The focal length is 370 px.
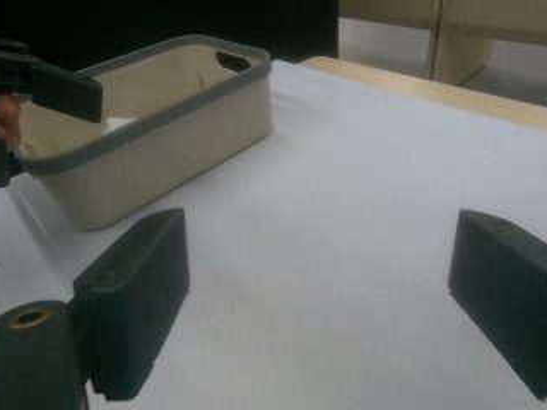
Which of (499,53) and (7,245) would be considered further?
(499,53)

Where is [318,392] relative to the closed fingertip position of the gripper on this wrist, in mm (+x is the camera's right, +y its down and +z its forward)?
(14, 103, 103)

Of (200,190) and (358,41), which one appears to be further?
(358,41)

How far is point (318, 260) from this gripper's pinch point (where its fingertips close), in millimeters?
184

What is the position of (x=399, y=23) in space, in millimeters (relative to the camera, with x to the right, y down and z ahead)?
(584, -845, 1697)

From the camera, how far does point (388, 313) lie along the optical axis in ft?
0.811

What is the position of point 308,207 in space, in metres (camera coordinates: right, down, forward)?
(0.032, 0.002, 0.340)

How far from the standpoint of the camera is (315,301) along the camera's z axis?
0.861ft

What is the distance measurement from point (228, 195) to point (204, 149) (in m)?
0.059

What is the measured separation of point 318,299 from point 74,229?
0.248m

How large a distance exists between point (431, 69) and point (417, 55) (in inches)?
26.27

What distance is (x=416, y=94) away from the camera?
1.715 feet

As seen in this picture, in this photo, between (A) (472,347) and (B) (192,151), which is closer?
(A) (472,347)

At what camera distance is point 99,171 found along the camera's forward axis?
32.2cm

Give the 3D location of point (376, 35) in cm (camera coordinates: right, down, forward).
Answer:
(75.6, -124.1, 267.7)

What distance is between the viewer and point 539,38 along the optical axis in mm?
1345

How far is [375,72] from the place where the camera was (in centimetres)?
60.1

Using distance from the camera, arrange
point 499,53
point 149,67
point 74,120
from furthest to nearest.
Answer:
point 499,53
point 149,67
point 74,120

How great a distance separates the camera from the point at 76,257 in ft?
1.091

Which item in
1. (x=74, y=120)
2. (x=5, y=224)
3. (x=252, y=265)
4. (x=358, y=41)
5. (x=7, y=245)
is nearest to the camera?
(x=252, y=265)

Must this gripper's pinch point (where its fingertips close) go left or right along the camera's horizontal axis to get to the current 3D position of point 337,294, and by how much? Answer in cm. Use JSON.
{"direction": "right", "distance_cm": 3.4}

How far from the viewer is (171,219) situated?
7.4 cm

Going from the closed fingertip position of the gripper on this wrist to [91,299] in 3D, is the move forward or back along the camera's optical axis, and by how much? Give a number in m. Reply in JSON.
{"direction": "back", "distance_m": 0.062}

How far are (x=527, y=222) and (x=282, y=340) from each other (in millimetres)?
216

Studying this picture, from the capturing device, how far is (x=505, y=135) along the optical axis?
1.264 feet

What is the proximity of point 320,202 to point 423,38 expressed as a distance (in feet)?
8.618

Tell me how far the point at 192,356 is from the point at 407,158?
0.276m
